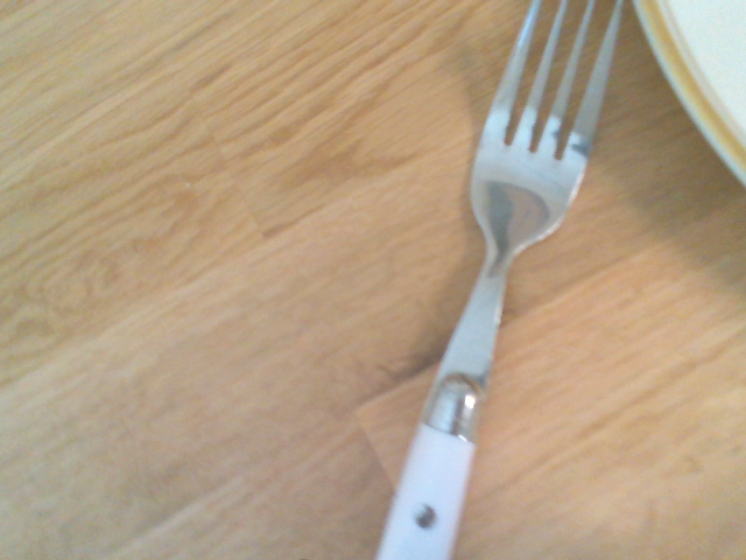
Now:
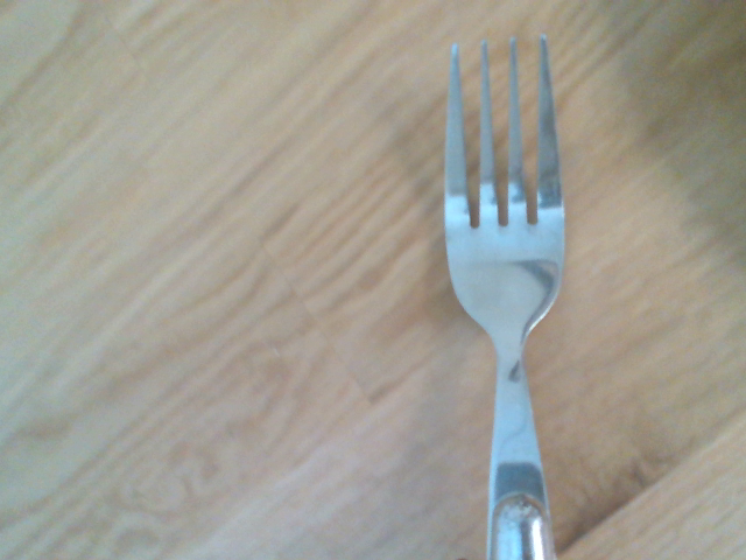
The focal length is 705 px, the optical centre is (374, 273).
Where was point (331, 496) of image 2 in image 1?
[216, 311]
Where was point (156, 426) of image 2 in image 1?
[70, 234]
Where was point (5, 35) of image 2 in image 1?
out of view
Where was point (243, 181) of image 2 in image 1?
[185, 38]
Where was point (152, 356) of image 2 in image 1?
[77, 174]
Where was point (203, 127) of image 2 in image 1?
out of view
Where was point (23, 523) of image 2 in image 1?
out of view
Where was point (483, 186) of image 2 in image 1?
moved
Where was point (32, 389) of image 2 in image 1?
out of view
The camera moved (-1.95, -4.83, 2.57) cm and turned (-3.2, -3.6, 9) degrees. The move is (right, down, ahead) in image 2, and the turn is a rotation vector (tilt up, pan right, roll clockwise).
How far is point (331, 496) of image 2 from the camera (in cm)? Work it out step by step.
In image 1: (216, 311)
Lens distortion: small
Without the rotation = (216, 311) rotated by (3.2, 3.6, -9) degrees = (267, 292)
Disparity in y = 292 − 496 = -204 px
Pixels from centre = 292 − 273 = 19 px
Depth = (focal length × move down − pixels from centre × move ahead) ÷ disparity = (705 × (-4.83) − 19 × 2.57) ÷ (-204) = (-3405.15 − 48.83) ÷ (-204) = -3453.98 ÷ (-204) = 16.9 cm
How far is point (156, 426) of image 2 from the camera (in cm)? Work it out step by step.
In image 1: (70, 234)
Lens distortion: small
Without the rotation = (70, 234) rotated by (3.2, 3.6, -9) degrees = (115, 240)
Disparity in y = 240 − 426 = -186 px
Pixels from centre = 240 − 273 = -33 px
Depth = (focal length × move down − pixels from centre × move ahead) ÷ disparity = (705 × (-4.83) − (-33) × 2.57) ÷ (-186) = (-3405.15 − (-84.81)) ÷ (-186) = -3320.34 ÷ (-186) = 17.9 cm
